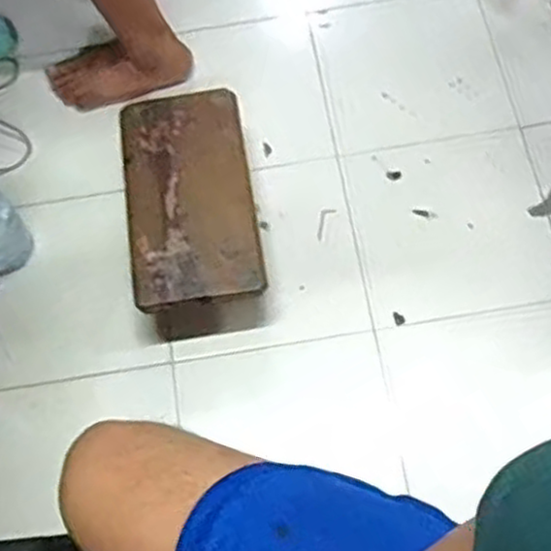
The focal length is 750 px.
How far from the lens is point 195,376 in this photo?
3.547 ft

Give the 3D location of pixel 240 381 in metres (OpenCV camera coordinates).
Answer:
(-0.050, 0.151, 1.068)

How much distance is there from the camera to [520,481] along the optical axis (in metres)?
0.32

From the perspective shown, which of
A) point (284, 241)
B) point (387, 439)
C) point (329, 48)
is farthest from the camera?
point (329, 48)

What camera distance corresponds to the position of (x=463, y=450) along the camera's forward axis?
1.04 metres

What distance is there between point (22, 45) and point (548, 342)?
1.02 meters

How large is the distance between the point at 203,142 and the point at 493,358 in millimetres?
532

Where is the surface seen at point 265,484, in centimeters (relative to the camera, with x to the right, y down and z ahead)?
(-0.7, 14.3, 51.1)

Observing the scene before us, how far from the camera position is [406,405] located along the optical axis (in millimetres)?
1070

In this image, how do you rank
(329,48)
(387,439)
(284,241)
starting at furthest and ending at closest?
(329,48), (284,241), (387,439)

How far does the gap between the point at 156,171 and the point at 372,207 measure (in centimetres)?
34.3

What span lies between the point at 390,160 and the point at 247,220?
30.5 cm

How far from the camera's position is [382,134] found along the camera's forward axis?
49.53 inches

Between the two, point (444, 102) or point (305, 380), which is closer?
point (305, 380)

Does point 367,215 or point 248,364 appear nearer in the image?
point 248,364

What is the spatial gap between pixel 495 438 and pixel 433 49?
27.20 inches

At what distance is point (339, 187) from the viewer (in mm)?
1212

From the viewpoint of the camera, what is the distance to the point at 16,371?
3.692 feet

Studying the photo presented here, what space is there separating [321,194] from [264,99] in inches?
8.37

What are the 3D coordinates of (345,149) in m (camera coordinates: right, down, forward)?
(0.117, -0.208, 1.249)

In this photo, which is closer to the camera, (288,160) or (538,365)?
(538,365)

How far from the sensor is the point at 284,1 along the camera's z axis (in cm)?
153.5

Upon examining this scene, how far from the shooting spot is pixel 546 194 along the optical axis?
1.19 metres
